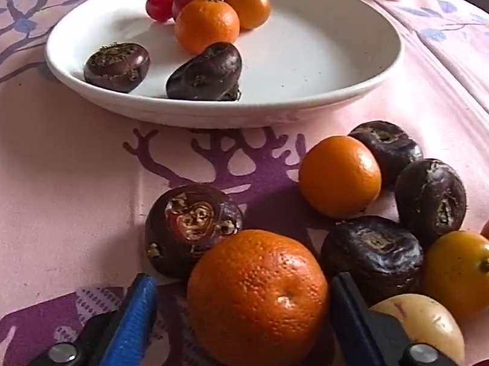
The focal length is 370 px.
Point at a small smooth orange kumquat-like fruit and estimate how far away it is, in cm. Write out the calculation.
Pixel: (338, 170)
Edge pixels: (315, 145), (363, 209)
Apparent size = √((363 - 315)² + (209 - 145)²) = 80 px
Real size ≈ 3.4 cm
Distance from the camera = focal length · real size / apparent size = 370 · 3.4 / 80 = 15.7 cm
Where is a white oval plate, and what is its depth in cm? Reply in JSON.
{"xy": [325, 47], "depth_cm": 27.2}
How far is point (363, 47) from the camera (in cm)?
26.2
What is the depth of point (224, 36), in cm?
23.3
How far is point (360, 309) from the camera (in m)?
0.092
